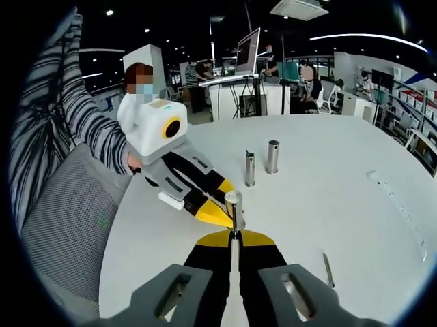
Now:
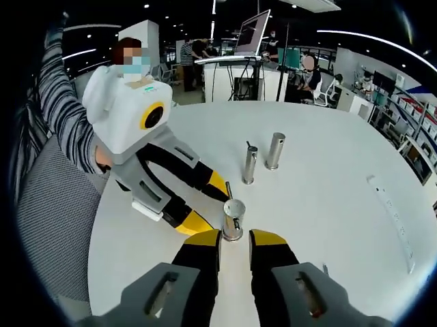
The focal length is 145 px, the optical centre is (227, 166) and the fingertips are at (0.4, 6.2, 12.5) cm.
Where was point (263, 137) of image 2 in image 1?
[264, 147]
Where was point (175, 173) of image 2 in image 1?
[192, 179]
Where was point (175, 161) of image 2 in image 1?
[192, 168]
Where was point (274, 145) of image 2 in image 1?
[270, 151]
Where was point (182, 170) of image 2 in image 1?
[198, 177]
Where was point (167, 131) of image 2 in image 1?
[186, 143]
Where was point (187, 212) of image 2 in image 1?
[204, 200]
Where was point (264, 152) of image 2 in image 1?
[264, 160]
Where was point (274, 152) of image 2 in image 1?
[271, 158]
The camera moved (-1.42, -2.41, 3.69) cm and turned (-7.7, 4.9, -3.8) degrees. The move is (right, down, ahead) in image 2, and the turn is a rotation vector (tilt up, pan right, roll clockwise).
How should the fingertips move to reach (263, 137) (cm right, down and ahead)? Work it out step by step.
Same point in image 1: (264, 147)
Lens distortion: small
With the camera's turn undone = (264, 147) rotated by (7.7, -4.9, 3.8) degrees = (254, 129)
Shift in x = 254 − 263 = -9 px, too small to triangulate
Depth by eye ≈ 32.3 cm
Right of the camera ≈ 8.3 cm
Down from the camera ≈ -6.8 cm
Offset = (right, down, depth) − fingertips = (8.3, -6.8, 32.3) − (0.4, 6.2, 12.5) = (7.9, -13.0, 19.8) cm
Would closing now pinch that exact spot? no
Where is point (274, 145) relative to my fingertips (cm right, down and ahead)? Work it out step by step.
Same point in image 1: (270, 151)
Lens distortion: small
With the camera's turn undone = (270, 151) rotated by (7.7, -4.9, 3.8) degrees = (259, 134)
Shift in x = 259 − 274 = -15 px
Pixels from centre = 259 − 227 = 32 px
Depth = (focal length × move right − pixels from centre × move ahead) ÷ shift = (145 × (-1.42) − 32 × 3.69) ÷ (-15) = (-205.9 − 118.08) ÷ (-15) = -323.98 ÷ (-15) = 21.6 cm
Right of the camera ≈ 7.3 cm
Down from the camera ≈ -3.4 cm
Offset = (right, down, depth) − fingertips = (7.3, -3.4, 21.6) − (0.4, 6.2, 12.5) = (6.9, -9.6, 9.1) cm
Would closing now pinch that exact spot? no
